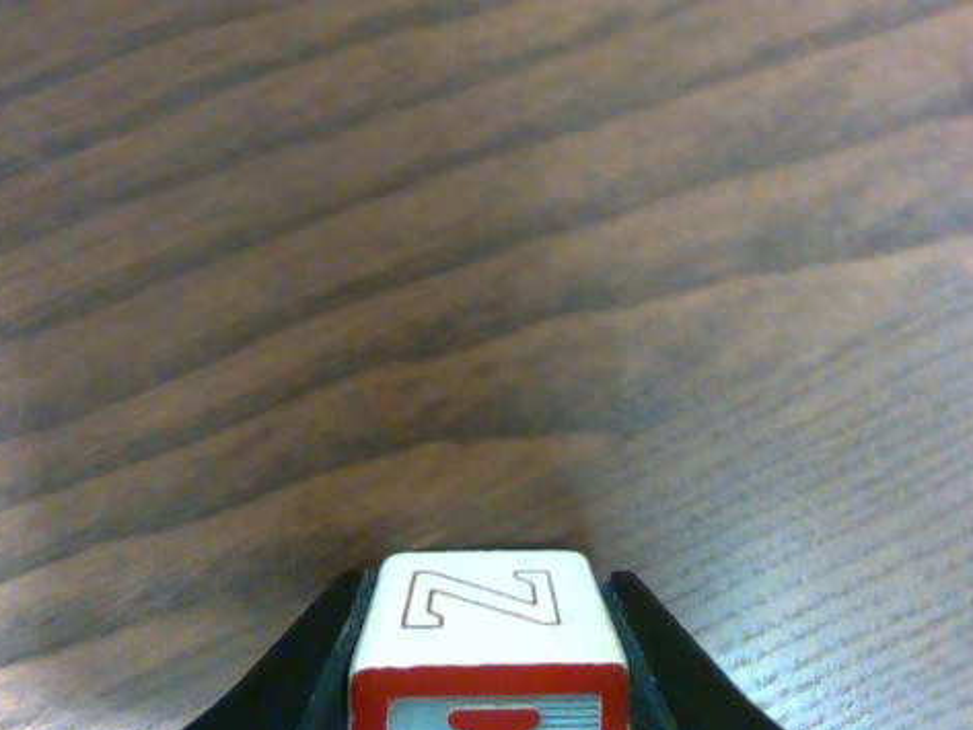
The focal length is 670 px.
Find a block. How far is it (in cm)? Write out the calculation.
Pixel: (490, 657)
Edges: (356, 645), (620, 645)
Size in pixels = 620 − 356 = 264 px
Physical size ≈ 2.9 cm
Depth = focal length × physical size / size in pixels = 670 × 2.9 / 264 = 7.4 cm
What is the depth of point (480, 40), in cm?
9.4
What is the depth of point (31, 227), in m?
0.091
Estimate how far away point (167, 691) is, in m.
0.101
